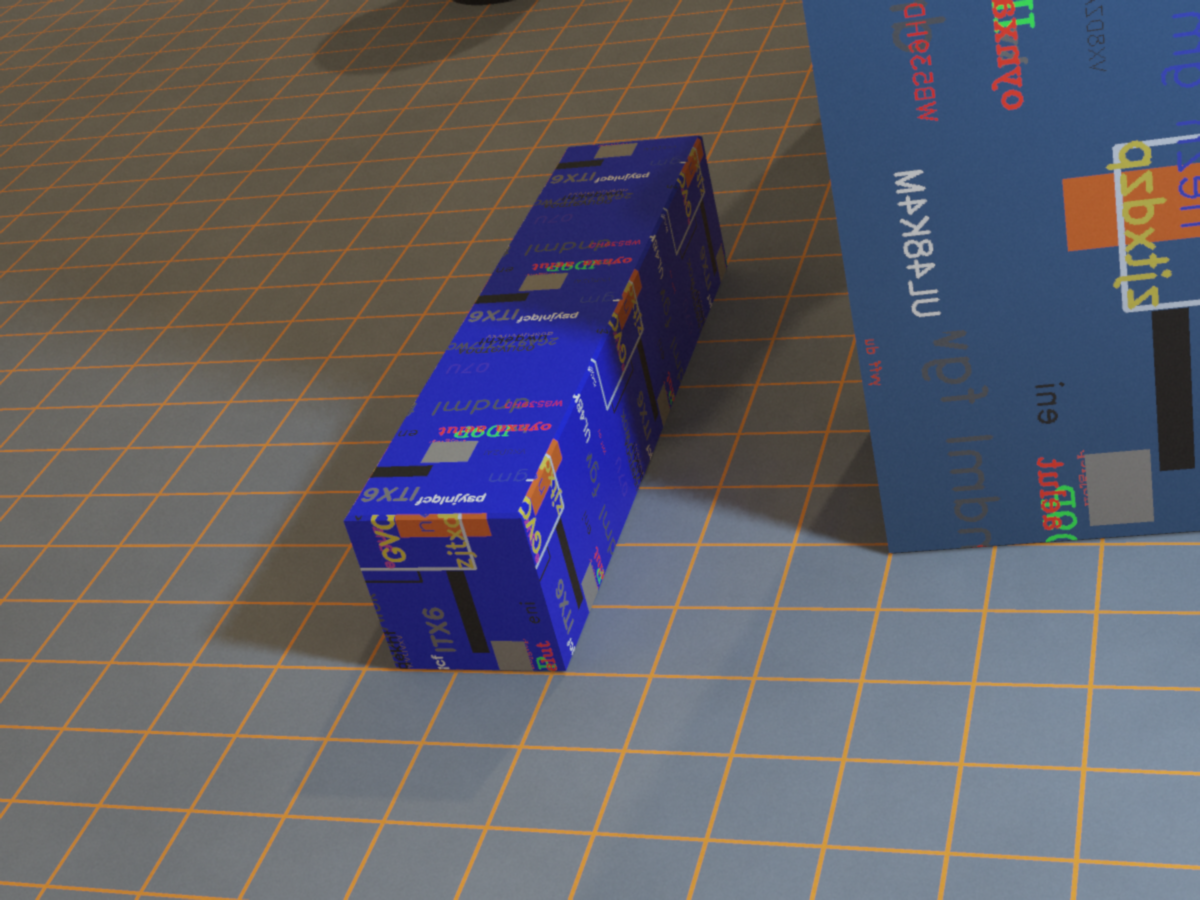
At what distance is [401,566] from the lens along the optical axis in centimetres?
37.1

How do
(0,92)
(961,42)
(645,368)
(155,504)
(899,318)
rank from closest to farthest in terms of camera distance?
(961,42)
(899,318)
(645,368)
(155,504)
(0,92)

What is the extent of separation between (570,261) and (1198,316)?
0.519 feet

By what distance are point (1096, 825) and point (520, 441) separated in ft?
0.46

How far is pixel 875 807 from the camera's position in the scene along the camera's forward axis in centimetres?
32.7

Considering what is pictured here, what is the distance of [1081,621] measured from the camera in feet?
1.17

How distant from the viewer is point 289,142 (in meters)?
0.67

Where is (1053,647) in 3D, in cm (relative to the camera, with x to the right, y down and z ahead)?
(8.9, 3.9, 35.2)

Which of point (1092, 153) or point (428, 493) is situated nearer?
point (1092, 153)

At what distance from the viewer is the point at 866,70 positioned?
325 millimetres

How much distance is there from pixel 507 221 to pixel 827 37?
255 millimetres

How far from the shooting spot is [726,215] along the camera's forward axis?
21.20 inches

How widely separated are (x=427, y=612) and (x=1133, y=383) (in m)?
0.15

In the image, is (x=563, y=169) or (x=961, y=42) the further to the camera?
(x=563, y=169)

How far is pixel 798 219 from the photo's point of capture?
20.72 inches

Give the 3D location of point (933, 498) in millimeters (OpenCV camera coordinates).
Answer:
(70, 10, 376)

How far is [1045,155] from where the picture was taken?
0.33 meters
